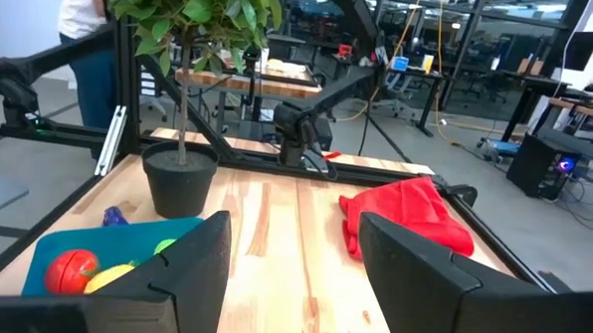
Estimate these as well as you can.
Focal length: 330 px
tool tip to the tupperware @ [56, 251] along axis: 210 millimetres
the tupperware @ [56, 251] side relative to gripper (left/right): left
